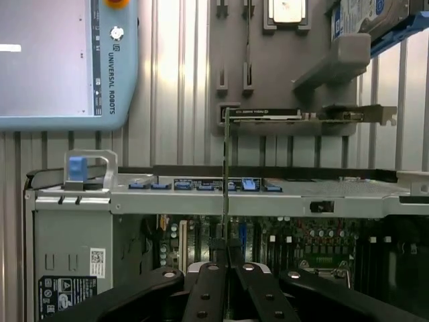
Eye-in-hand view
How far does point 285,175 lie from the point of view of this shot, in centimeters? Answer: 36.9 cm
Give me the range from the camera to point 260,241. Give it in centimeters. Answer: 36.4 cm
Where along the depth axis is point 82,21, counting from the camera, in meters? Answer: 0.344 m
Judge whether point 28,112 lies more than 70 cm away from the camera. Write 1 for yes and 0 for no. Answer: 0
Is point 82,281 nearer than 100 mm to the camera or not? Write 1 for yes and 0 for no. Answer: 0
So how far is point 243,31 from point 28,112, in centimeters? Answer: 31.4 cm
